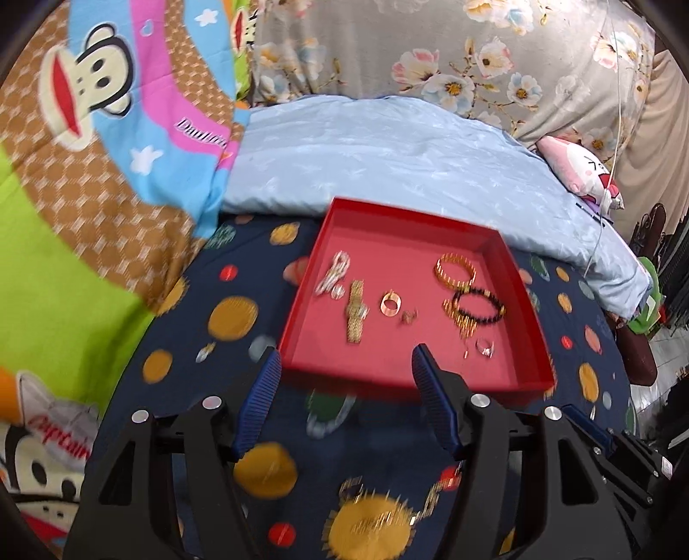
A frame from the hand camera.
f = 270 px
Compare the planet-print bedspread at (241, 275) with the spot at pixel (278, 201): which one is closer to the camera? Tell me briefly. The planet-print bedspread at (241, 275), it seems.
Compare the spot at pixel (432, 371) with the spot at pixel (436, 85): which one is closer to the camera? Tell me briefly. The spot at pixel (432, 371), it seems.
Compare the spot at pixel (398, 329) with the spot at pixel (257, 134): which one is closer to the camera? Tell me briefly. The spot at pixel (398, 329), it seems.
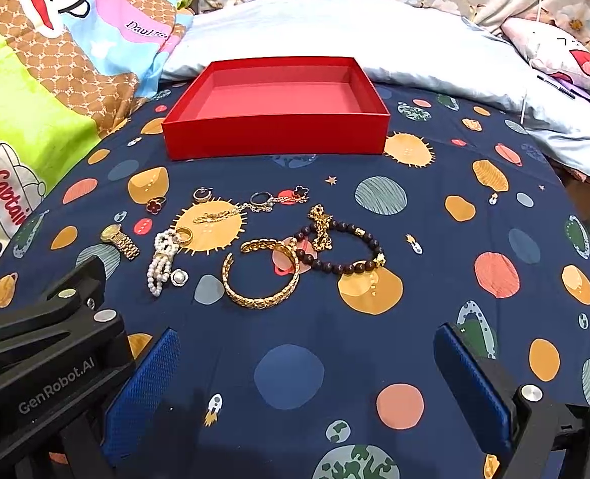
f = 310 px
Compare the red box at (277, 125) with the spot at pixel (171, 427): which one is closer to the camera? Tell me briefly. The spot at pixel (171, 427), it seems.
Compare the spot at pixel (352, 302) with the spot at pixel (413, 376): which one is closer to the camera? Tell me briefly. The spot at pixel (413, 376), it seems.
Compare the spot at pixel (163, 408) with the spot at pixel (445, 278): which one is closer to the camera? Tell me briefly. The spot at pixel (163, 408), it seems.
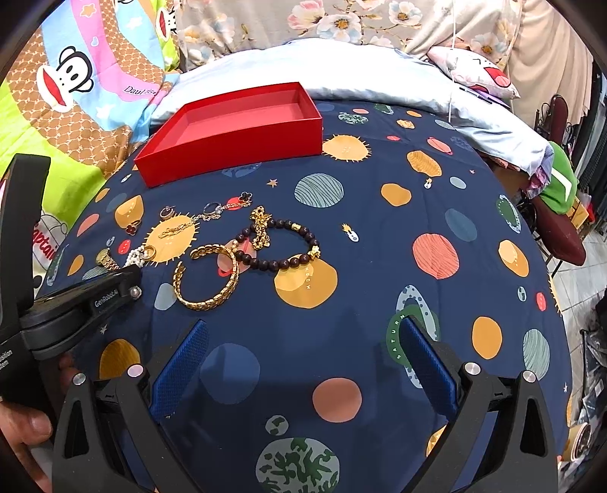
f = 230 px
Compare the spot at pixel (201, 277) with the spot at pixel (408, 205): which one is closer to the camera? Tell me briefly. The spot at pixel (201, 277), it seems.
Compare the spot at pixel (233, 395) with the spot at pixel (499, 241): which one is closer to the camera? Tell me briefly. The spot at pixel (233, 395), it seems.
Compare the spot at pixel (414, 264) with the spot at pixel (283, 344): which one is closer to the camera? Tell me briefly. The spot at pixel (283, 344), it seems.
